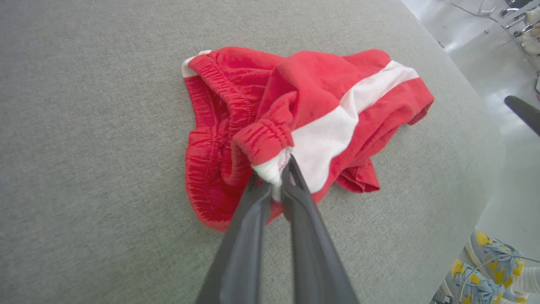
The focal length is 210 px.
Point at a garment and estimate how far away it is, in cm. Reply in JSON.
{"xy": [320, 93], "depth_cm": 11.6}
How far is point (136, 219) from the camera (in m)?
0.130
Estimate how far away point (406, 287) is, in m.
0.178
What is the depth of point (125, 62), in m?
0.169
